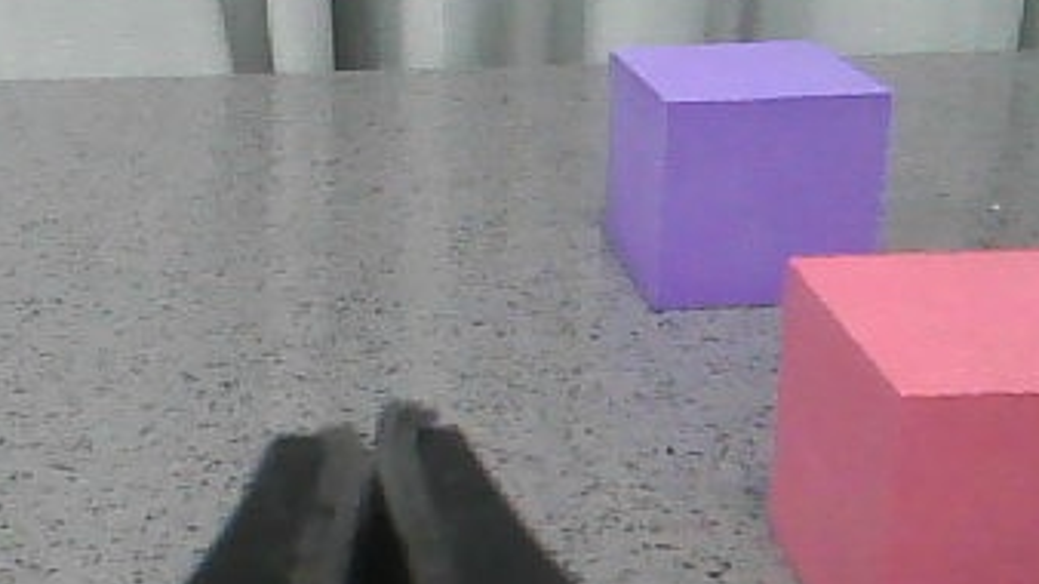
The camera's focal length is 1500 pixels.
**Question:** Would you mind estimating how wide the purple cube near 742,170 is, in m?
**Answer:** 0.081 m.

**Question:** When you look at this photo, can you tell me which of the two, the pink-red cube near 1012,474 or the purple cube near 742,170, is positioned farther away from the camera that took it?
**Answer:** The purple cube.

